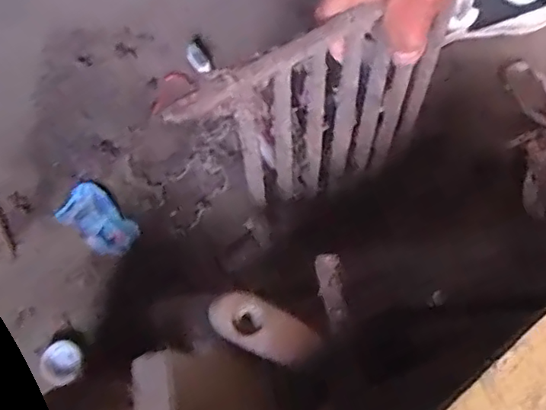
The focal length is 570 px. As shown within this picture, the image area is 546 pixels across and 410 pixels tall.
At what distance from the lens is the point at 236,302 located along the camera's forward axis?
1.060 ft

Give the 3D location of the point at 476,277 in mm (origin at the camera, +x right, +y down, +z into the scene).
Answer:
(179, 64, 505)

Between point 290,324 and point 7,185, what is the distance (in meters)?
0.328

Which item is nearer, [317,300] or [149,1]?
[317,300]

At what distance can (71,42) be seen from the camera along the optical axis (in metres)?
0.561

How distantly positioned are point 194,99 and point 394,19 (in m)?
0.113

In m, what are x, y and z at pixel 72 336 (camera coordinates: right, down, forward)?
(-0.171, 0.112, 0.487)

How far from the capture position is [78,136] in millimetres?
533

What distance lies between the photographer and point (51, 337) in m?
0.487

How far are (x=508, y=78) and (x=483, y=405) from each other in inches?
16.51

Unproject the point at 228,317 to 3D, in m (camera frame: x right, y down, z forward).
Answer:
(-0.025, 0.064, 0.324)

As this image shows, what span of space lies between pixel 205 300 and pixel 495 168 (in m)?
0.293

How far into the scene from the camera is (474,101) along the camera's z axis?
56.5 cm

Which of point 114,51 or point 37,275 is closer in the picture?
point 37,275

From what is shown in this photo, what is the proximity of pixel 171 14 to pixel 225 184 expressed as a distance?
0.622 feet

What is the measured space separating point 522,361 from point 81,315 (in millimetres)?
372

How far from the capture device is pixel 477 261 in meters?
0.512

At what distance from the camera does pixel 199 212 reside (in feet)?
1.710

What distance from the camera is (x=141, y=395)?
366 mm

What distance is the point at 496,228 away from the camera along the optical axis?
523 mm
